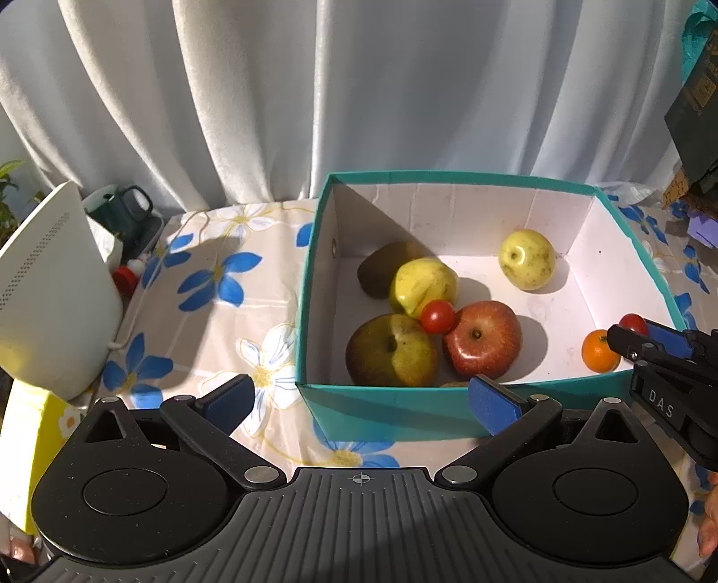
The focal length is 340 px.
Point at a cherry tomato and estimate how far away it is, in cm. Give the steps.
Pixel: (437, 318)
Edge pixels: (420, 316), (456, 316)
Span in pixels = 456 - 420 = 36 px
True span ≈ 2.8 cm
Depth = focal length × true span / span in pixels = 340 × 2.8 / 36 = 26.4 cm
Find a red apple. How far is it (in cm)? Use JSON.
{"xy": [484, 343], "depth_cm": 24.0}
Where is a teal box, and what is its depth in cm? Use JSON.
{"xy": [462, 215], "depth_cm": 32.4}
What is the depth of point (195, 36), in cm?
23.8
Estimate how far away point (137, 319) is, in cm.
33.3
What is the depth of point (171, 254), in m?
0.399
